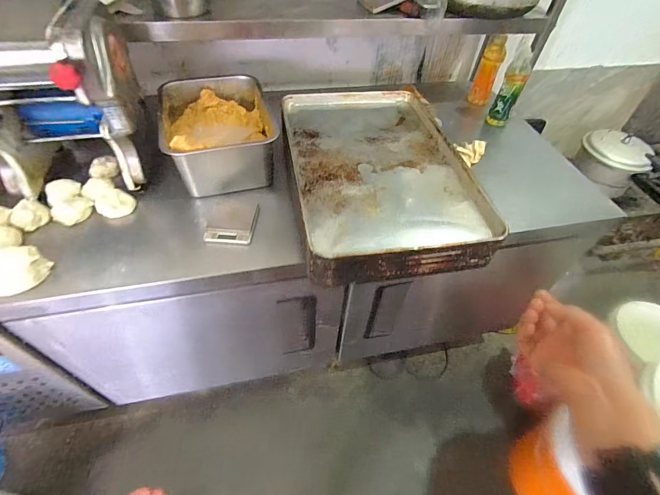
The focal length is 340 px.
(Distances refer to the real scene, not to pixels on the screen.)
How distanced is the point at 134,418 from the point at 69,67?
1.121m

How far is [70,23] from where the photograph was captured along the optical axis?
62.7cm

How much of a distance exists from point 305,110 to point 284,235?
1.258ft

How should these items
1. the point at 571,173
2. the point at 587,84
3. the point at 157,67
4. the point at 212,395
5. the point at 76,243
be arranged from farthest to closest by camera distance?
the point at 587,84 → the point at 212,395 → the point at 157,67 → the point at 571,173 → the point at 76,243

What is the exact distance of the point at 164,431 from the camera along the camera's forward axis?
1.188m

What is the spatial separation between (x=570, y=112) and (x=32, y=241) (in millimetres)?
2144

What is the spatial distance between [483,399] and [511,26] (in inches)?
52.84

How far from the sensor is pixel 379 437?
134.0cm

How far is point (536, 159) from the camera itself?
1.074 meters

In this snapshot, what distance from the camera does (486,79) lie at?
1.171 meters

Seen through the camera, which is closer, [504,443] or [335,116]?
[335,116]

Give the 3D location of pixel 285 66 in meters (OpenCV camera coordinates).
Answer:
(-0.161, -0.660, 1.251)

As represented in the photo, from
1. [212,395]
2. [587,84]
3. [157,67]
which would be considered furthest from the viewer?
[587,84]

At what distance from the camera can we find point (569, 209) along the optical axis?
3.157 feet

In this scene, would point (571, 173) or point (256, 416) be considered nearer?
point (571, 173)

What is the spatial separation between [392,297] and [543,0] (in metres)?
0.941

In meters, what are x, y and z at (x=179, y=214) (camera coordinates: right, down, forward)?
(-0.423, -0.092, 0.963)

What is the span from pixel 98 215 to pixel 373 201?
640 mm

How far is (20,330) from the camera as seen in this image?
0.753 meters

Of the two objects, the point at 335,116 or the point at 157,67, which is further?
the point at 157,67

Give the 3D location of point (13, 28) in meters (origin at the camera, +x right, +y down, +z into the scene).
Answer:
(-0.668, -0.463, 0.726)

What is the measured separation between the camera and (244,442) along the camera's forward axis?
124.3 cm

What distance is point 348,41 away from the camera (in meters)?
1.207
